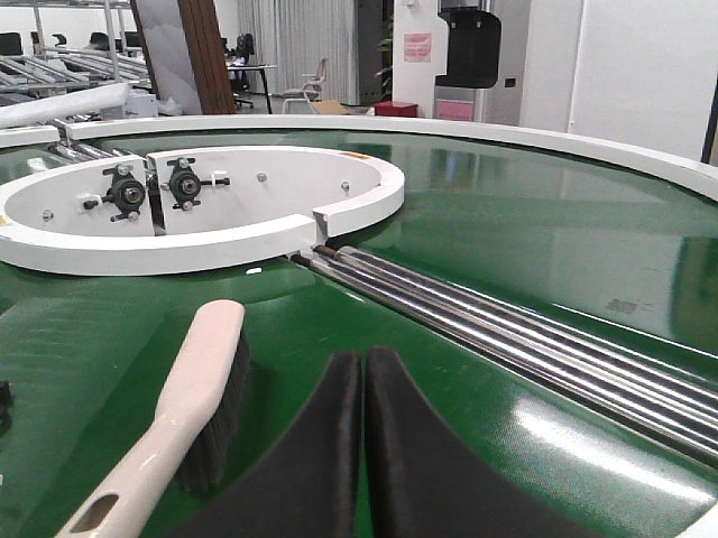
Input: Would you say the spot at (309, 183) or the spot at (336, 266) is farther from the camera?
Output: The spot at (309, 183), by depth.
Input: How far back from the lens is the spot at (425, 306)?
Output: About 56 cm.
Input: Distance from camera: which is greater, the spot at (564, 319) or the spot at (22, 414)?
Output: Probably the spot at (564, 319).
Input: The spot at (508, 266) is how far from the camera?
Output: It's 66 cm away.
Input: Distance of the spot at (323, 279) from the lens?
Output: It's roughly 62 cm from the lens.
